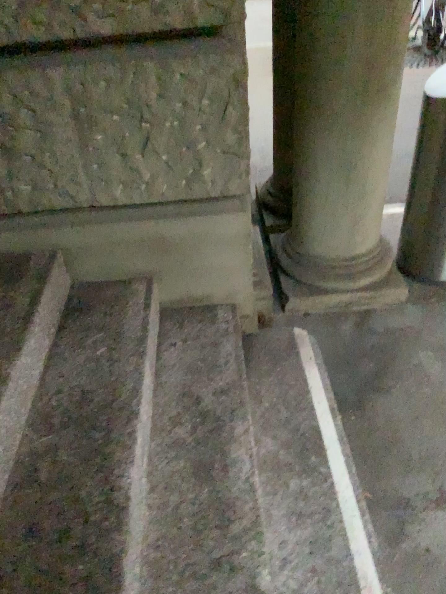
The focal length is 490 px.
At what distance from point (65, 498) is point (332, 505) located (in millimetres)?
759

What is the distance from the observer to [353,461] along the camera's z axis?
66.3 inches

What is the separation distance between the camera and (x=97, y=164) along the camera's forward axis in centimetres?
157

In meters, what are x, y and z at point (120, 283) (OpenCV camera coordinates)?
(-0.38, -0.03, 1.84)

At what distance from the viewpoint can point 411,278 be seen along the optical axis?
2.43 m

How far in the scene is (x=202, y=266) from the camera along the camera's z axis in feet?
6.10

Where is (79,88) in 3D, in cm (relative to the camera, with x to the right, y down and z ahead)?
(-42, -59, 143)

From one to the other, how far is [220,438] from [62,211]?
0.92 metres

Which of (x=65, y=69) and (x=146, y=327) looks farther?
(x=146, y=327)

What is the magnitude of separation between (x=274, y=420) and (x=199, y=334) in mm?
407

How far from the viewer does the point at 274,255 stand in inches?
96.0

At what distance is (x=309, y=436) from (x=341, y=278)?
36.2 inches

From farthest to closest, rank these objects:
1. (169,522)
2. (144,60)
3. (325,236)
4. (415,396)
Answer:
(325,236), (415,396), (144,60), (169,522)

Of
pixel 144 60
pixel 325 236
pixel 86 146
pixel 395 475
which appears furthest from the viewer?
pixel 325 236

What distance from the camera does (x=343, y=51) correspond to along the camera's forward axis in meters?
1.75

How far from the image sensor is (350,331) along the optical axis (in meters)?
2.21

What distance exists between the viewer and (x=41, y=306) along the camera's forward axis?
1.55m

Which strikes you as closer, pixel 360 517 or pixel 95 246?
pixel 360 517

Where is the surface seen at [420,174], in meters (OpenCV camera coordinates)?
(0.91, -0.54, 2.26)

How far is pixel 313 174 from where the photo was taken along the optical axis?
211cm

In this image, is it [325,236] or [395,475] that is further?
[325,236]

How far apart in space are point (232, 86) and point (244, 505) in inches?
46.4

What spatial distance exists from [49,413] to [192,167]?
874 mm
